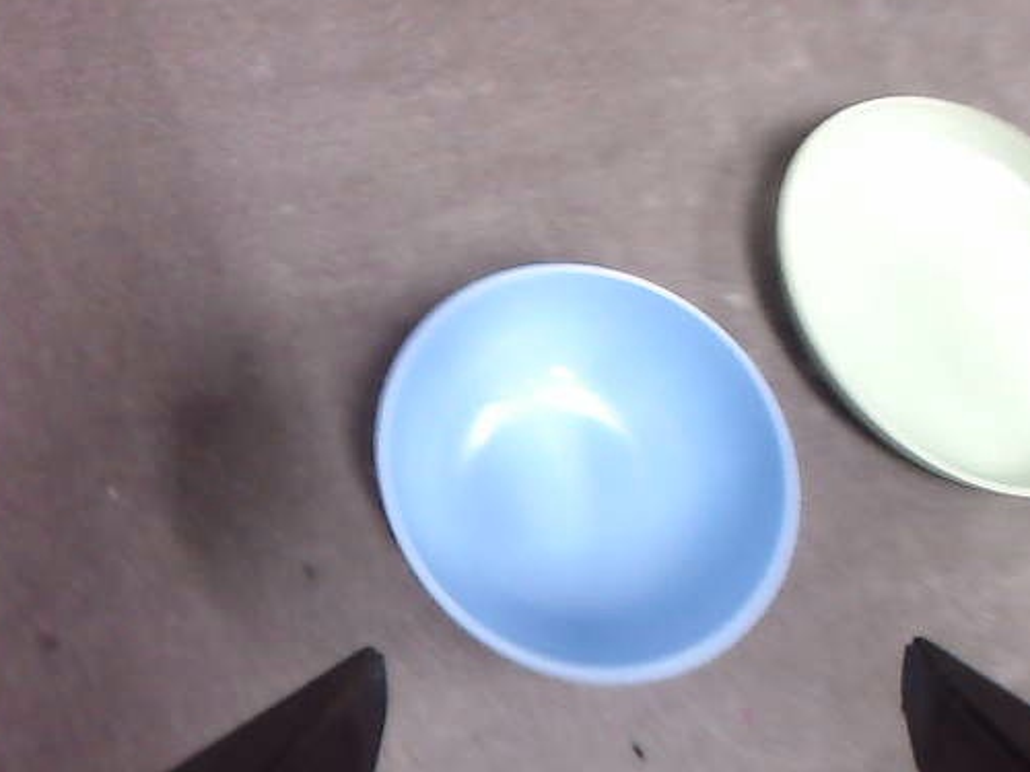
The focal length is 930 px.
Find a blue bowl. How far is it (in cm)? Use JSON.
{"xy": [588, 464], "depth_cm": 34.3}
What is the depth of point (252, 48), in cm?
36.6
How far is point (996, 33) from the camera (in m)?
0.534
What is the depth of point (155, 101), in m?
0.344
